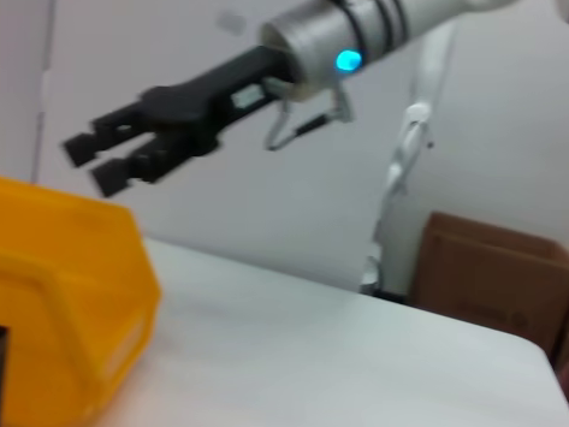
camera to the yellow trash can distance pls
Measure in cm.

41.0cm

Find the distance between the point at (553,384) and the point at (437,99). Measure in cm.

169.2cm

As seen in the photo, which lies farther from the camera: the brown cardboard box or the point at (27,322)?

the brown cardboard box

